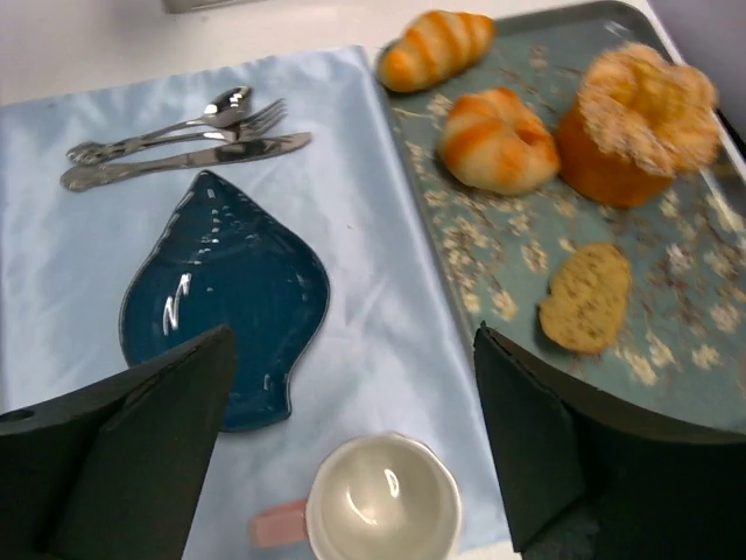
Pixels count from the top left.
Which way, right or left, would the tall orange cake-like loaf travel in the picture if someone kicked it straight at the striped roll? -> left
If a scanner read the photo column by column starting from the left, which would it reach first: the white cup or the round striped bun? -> the white cup
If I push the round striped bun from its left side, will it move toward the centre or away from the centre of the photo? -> away from the centre
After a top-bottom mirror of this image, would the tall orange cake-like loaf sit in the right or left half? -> right
